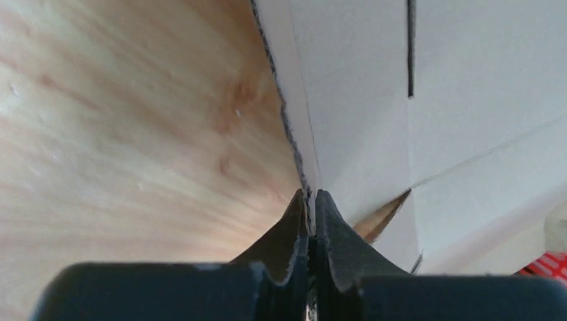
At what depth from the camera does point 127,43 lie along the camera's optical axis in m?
0.126

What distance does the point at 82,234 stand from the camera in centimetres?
15.6

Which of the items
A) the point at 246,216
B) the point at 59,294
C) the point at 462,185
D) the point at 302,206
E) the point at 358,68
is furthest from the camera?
the point at 462,185

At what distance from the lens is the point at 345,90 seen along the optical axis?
0.558 feet

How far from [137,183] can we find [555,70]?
26.5cm

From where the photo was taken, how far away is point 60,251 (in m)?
0.155

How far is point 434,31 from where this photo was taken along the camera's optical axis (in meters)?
0.173

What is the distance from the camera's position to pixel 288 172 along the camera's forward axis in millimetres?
199

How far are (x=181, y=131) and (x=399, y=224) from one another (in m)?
0.158

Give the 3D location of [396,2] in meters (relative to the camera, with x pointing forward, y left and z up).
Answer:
(0.157, -0.052, 0.072)

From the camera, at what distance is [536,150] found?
26.4 cm

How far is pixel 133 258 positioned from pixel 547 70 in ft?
0.899

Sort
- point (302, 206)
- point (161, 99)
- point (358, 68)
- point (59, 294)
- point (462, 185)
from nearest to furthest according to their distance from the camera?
point (59, 294) → point (302, 206) → point (161, 99) → point (358, 68) → point (462, 185)

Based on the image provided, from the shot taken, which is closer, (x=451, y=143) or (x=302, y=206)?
(x=302, y=206)

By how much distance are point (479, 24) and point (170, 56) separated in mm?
158

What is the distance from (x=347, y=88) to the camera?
170mm

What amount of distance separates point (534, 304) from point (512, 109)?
0.242 m

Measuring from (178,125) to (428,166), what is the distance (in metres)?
0.154

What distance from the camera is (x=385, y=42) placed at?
0.165 meters

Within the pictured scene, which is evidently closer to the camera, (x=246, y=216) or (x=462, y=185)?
(x=246, y=216)

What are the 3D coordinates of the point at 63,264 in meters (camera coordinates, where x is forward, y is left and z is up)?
(0.159, 0.092, -0.044)

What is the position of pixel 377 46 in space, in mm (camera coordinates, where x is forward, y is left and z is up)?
(165, -45, 54)
